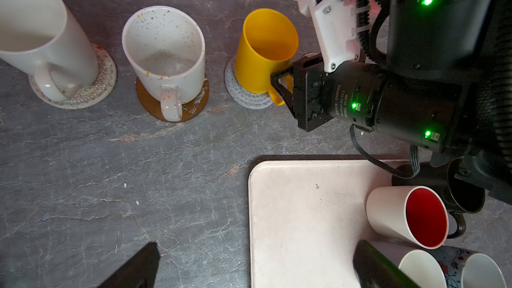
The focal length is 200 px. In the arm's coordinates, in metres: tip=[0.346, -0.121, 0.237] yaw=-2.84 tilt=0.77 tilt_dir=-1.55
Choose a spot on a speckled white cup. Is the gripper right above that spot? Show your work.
Speckled white cup: pixel (164, 49)
Where the gripper would land: (219, 214)
Gap right in the picture ≈ -0.095 m
Gap up in the picture ≈ 0.226 m
Picture right, in the arm's axes = (cos(yaw), sin(yaw)) = (cos(-2.84), sin(-2.84)) = (-0.955, -0.297)
Picture up, in the arm's axes = (-sin(yaw), cos(yaw)) = (0.297, -0.955)
Move = gap right · picture right + gap up · picture up = -0.095 · (-0.955, -0.297) + 0.226 · (0.297, -0.955) = (0.158, -0.188) m
New position = tip + move = (0.346, -0.121) + (0.158, -0.188) = (0.504, -0.309) m
Length of the move = √(0.158² + (-0.188)²) = 0.246 m
Lined up (within 0.02 m)? 0.246 ≥ 0.02, so no
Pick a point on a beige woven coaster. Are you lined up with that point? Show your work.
Beige woven coaster: pixel (98, 86)
Where the gripper would land: (219, 214)
Gap right in the picture ≈ -0.186 m
Gap up in the picture ≈ 0.174 m
Picture right, in the arm's axes = (cos(yaw), sin(yaw)) = (cos(-2.84), sin(-2.84)) = (-0.955, -0.297)
Picture up, in the arm's axes = (-sin(yaw), cos(yaw)) = (0.297, -0.955)
Move = gap right · picture right + gap up · picture up = -0.186 · (-0.955, -0.297) + 0.174 · (0.297, -0.955) = (0.229, -0.111) m
New position = tip + move = (0.346, -0.121) + (0.229, -0.111) = (0.575, -0.232) m
Length of the move = √(0.229² + (-0.111)²) = 0.254 m
Lined up (within 0.02 m)? 0.254 ≥ 0.02, so no
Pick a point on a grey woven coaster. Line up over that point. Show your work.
Grey woven coaster: pixel (242, 95)
Where the gripper would land: (219, 214)
Gap right in the picture ≈ 0.031 m
Gap up in the picture ≈ 0.185 m
Picture right, in the arm's axes = (cos(yaw), sin(yaw)) = (cos(-2.84), sin(-2.84)) = (-0.955, -0.297)
Picture up, in the arm's axes = (-sin(yaw), cos(yaw)) = (0.297, -0.955)
Move = gap right · picture right + gap up · picture up = 0.031 · (-0.955, -0.297) + 0.185 · (0.297, -0.955) = (0.025, -0.186) m
New position = tip + move = (0.346, -0.121) + (0.025, -0.186) = (0.371, -0.307) m
Length of the move = √(0.025² + (-0.186)²) = 0.188 m
Already lined up (within 0.02 m)? 0.188 ≥ 0.02, so no
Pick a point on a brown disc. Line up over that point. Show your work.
Brown disc: pixel (193, 108)
Where the gripper would land: (219, 214)
Gap right in the picture ≈ -0.049 m
Gap up in the picture ≈ 0.153 m
Picture right, in the arm's axes = (cos(yaw), sin(yaw)) = (cos(-2.84), sin(-2.84)) = (-0.955, -0.297)
Picture up, in the arm's axes = (-sin(yaw), cos(yaw)) = (0.297, -0.955)
Move = gap right · picture right + gap up · picture up = -0.049 · (-0.955, -0.297) + 0.153 · (0.297, -0.955) = (0.092, -0.132) m
New position = tip + move = (0.346, -0.121) + (0.092, -0.132) = (0.438, -0.253) m
Length of the move = √(0.092² + (-0.132)²) = 0.161 m
Already lined up (within 0.02 m)? 0.161 ≥ 0.02, so no
